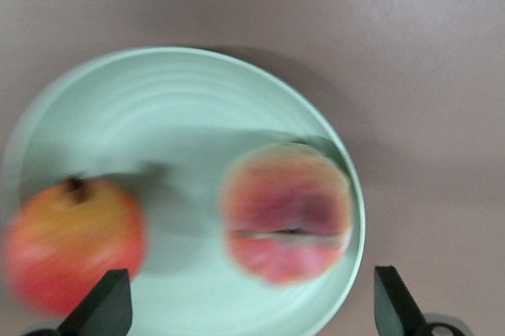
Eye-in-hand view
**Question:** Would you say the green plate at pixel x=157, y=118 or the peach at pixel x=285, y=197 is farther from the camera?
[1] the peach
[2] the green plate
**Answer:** [2]

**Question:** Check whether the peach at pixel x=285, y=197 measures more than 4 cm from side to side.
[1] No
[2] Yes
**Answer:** [2]

